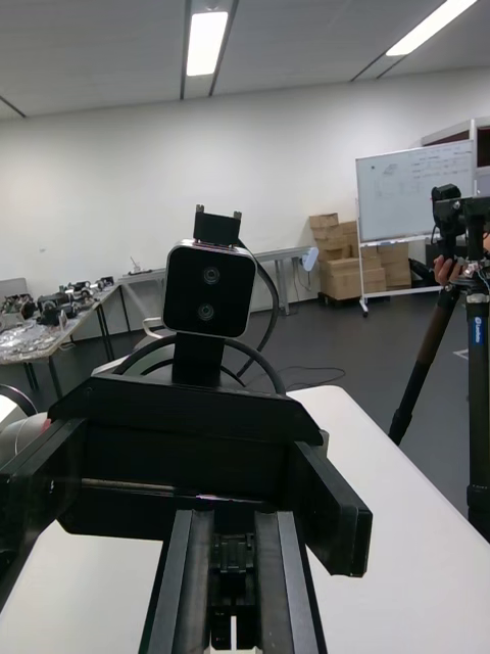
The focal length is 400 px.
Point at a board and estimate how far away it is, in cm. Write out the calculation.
Position in the image: (395, 194)
Endpoints: (410, 149), (423, 233)
Span in the image = √((423 − 410)² + (233 − 149)²) = 85 px
True span ≈ 93.0 cm
Distance = focal length × true span ÷ span in the image = 400 × 93.0 ÷ 85 = 437.6 cm
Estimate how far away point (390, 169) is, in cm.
443.0
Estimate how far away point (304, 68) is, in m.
4.473
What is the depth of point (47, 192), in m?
4.717
